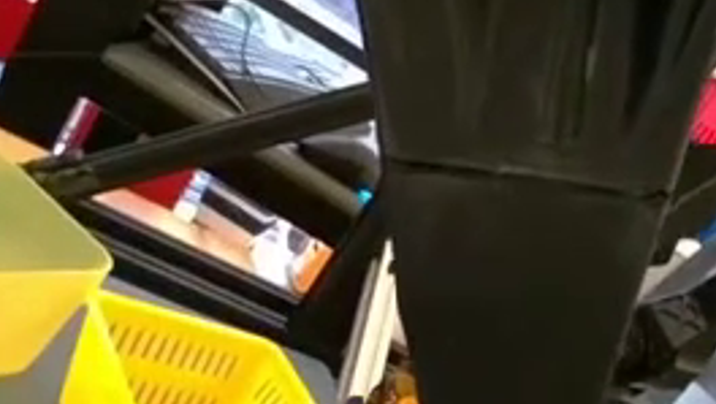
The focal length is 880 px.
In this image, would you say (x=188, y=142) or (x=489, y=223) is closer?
(x=489, y=223)

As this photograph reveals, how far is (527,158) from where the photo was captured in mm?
82

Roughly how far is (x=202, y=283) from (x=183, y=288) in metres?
0.020

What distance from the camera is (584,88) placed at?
8.1 centimetres

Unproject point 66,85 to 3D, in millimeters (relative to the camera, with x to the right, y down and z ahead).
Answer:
(-284, -113, 863)

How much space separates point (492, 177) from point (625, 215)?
0.041ft

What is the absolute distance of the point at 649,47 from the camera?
0.262 ft

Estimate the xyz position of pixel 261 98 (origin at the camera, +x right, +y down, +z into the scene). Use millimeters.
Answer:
(-99, -105, 914)

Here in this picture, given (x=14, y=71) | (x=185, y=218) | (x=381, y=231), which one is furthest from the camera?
(x=14, y=71)

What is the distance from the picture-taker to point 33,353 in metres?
0.404

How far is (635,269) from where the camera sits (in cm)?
8.0

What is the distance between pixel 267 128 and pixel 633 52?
0.465 metres

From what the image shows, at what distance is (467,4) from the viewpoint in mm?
81

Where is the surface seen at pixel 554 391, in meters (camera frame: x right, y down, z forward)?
(0.019, 0.018, 0.082)

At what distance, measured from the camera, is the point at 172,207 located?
683mm

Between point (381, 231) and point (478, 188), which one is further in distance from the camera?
point (381, 231)

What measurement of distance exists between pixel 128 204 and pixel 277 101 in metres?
0.322

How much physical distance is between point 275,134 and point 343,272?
11.2cm

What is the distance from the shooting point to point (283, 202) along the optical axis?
0.861 metres

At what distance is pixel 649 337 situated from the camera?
79.4cm

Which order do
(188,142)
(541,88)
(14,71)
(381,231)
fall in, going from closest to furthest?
1. (541,88)
2. (188,142)
3. (381,231)
4. (14,71)

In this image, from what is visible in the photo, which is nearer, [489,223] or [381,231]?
[489,223]
